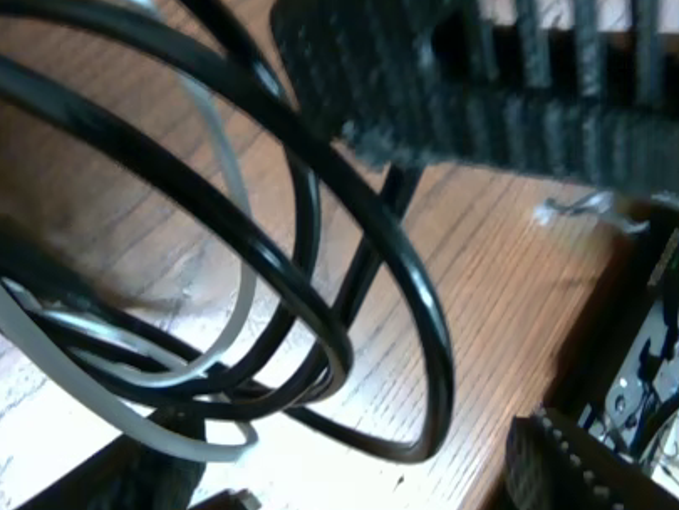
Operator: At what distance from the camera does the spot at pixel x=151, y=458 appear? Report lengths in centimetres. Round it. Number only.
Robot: 8
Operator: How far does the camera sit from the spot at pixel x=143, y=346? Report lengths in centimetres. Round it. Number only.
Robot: 15
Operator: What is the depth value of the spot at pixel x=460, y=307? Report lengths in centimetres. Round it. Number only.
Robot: 25
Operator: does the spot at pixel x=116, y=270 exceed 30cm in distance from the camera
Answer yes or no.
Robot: no
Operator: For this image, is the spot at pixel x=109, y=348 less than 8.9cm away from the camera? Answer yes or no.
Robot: no
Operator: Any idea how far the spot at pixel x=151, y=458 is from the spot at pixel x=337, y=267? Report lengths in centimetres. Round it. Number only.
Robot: 13
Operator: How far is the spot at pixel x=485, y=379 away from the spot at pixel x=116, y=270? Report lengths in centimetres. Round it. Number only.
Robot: 18
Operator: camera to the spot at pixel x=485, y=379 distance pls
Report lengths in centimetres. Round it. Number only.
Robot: 26
